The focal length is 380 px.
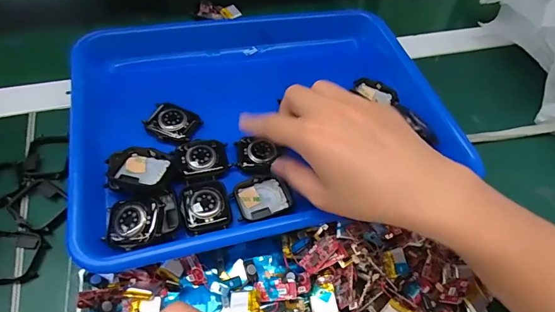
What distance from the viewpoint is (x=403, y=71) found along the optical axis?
15.58 inches

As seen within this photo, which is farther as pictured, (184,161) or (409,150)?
(184,161)

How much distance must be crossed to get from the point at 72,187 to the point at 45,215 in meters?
0.05

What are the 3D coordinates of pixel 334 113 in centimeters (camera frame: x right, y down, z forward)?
(3.7, -2.7, 24.4)

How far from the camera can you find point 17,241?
0.29 m

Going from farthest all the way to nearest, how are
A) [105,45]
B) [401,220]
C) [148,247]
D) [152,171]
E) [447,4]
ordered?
[447,4], [105,45], [152,171], [148,247], [401,220]

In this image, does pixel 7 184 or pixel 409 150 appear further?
pixel 7 184

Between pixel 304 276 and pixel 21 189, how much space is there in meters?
0.24

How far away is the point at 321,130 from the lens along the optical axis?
23.9cm

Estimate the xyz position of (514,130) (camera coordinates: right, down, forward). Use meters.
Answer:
(0.243, -0.026, 0.393)

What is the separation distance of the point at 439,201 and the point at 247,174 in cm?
15.5

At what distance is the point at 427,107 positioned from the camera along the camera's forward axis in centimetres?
36.1

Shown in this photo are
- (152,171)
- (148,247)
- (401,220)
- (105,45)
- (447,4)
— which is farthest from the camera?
(447,4)

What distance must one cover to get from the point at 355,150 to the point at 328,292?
0.11 m

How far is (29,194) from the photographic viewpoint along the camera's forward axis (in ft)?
1.01

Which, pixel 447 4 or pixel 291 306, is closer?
pixel 291 306

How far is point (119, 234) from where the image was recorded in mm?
265

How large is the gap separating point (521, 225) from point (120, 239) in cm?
26.3

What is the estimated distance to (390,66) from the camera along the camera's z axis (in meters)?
0.41

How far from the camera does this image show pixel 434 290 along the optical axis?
282mm

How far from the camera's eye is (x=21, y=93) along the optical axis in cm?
37.3

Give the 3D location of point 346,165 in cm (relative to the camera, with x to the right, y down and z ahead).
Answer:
(4.2, 0.6, 23.1)
